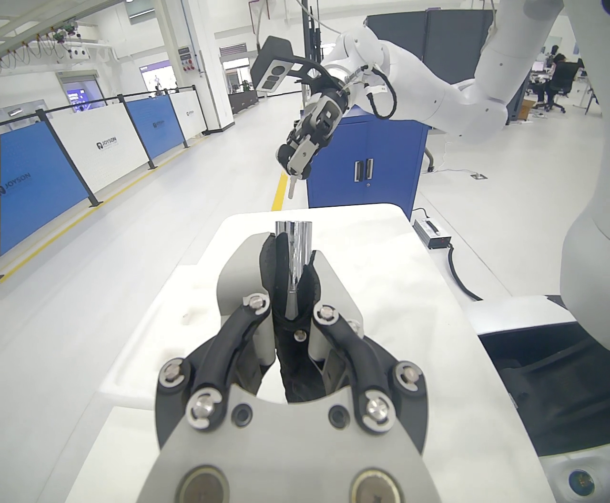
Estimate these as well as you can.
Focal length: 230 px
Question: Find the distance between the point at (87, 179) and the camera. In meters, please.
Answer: It's about 2.896 m away.

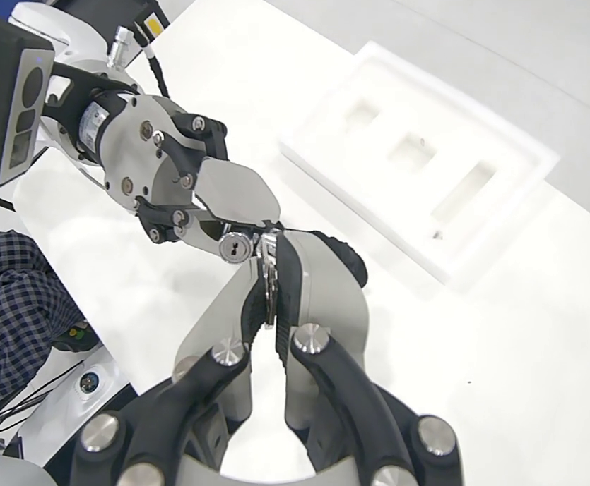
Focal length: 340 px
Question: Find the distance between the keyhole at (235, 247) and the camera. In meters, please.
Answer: It's about 0.181 m away.

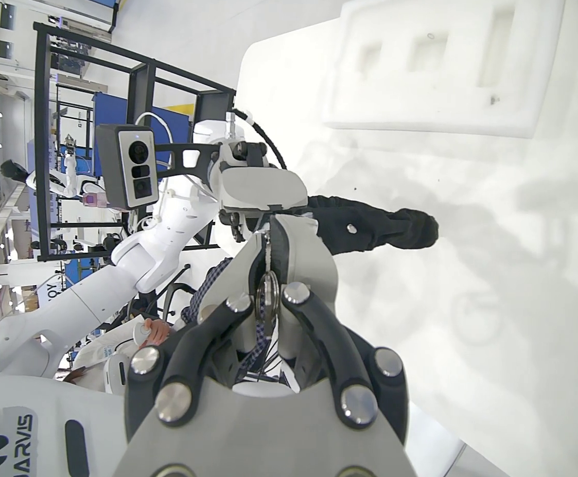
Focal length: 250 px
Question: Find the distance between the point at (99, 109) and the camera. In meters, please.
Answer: It's about 1.629 m away.

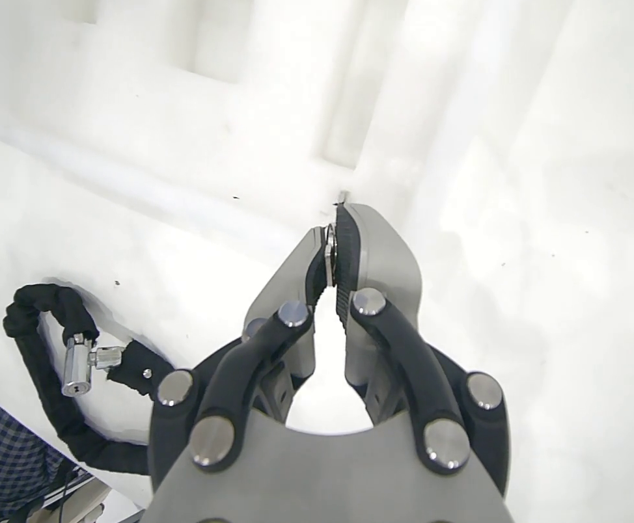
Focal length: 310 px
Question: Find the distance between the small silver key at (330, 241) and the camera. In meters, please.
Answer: It's about 0.119 m away.

